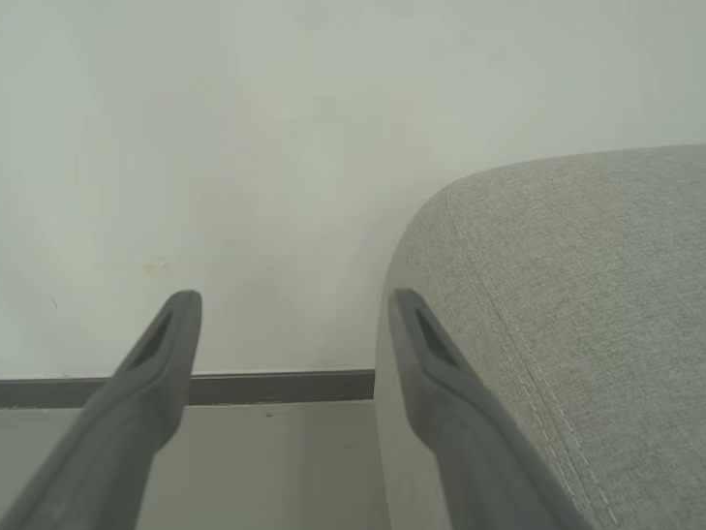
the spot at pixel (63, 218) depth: 45.2 centimeters
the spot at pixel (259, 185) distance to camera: 44.1 centimeters
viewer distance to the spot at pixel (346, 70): 39.2 centimeters
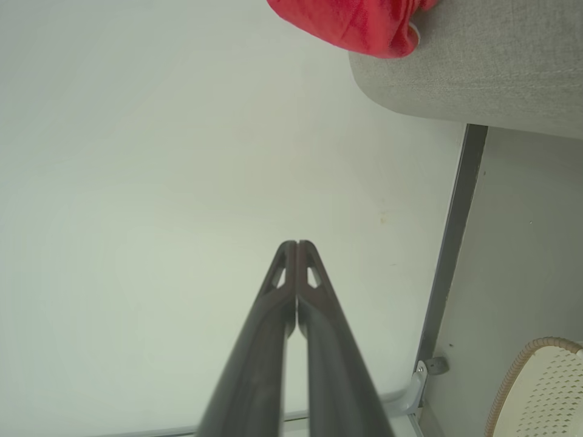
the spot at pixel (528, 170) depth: 50.9 centimeters
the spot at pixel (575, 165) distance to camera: 42.3 centimeters
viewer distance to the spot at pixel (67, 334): 68.5 centimeters
